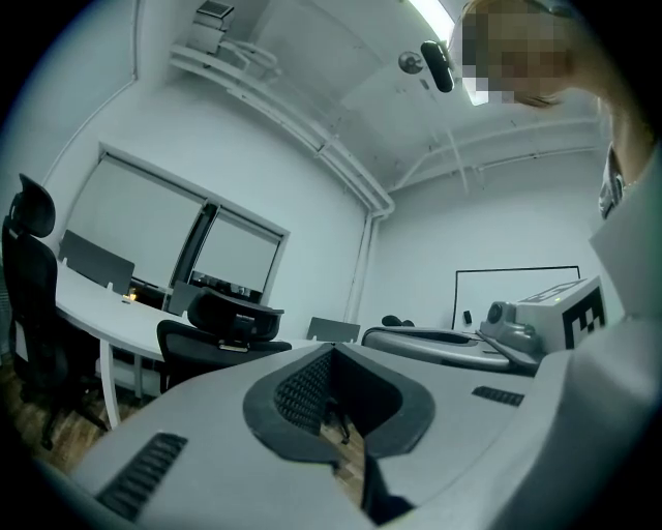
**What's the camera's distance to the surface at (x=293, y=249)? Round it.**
Around 60 in.

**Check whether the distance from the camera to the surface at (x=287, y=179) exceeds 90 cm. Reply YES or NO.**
YES.

